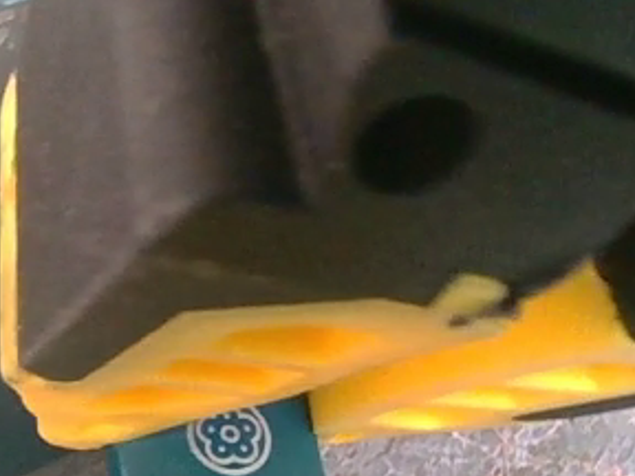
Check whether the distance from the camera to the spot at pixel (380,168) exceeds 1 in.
Yes
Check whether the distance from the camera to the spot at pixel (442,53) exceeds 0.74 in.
Yes
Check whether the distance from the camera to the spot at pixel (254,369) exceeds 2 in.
Yes
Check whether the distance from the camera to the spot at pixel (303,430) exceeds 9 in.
No
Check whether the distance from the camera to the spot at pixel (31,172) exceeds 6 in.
No
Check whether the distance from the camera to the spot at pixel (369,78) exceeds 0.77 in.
Yes
